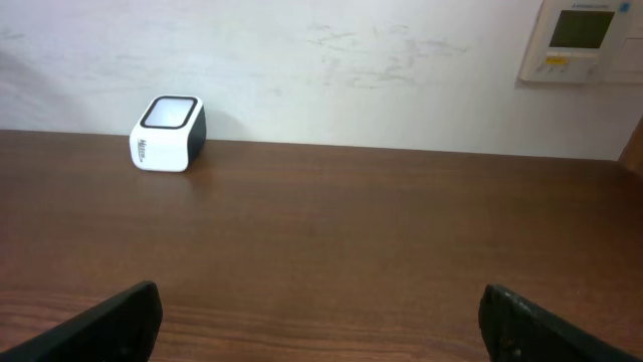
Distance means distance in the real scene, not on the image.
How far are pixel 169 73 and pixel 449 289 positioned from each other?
56.3 cm

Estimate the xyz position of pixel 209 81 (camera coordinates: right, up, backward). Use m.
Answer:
(-0.198, 0.177, -0.589)

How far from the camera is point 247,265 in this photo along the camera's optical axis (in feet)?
1.123

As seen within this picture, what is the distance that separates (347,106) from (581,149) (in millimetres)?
469

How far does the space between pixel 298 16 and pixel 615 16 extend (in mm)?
503

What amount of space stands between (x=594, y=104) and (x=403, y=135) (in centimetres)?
34.6

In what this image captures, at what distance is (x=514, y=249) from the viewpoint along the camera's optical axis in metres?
0.385

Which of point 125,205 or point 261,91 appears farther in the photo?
point 261,91

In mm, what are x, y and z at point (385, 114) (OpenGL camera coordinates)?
(125, 122, -609)

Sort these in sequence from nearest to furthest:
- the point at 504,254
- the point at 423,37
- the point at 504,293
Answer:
the point at 504,293
the point at 504,254
the point at 423,37

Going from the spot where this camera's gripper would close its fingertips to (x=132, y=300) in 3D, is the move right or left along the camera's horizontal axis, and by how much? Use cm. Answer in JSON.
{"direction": "left", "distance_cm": 4.7}

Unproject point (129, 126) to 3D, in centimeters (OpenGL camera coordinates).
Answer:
(-37.0, 10.5, -63.3)

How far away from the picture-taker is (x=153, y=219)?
406mm

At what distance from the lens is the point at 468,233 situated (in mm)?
408

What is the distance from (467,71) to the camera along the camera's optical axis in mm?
570

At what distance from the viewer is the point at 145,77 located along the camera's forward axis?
58.9 cm

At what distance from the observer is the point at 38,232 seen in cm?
37.6

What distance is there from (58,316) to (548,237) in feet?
1.747

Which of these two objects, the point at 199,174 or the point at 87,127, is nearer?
the point at 199,174

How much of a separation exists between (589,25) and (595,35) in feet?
0.071

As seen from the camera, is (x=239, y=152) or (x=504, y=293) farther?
(x=239, y=152)

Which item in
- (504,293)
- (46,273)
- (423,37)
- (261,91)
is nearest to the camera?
(504,293)

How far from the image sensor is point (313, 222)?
0.414 m

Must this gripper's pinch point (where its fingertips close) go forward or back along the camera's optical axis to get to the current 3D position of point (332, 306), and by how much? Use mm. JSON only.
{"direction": "forward", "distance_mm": 206}

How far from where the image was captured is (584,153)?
636mm

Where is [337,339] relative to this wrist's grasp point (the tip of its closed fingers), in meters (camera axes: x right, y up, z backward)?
(0.016, -0.098, -0.176)

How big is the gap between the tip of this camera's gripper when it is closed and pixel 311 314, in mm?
215
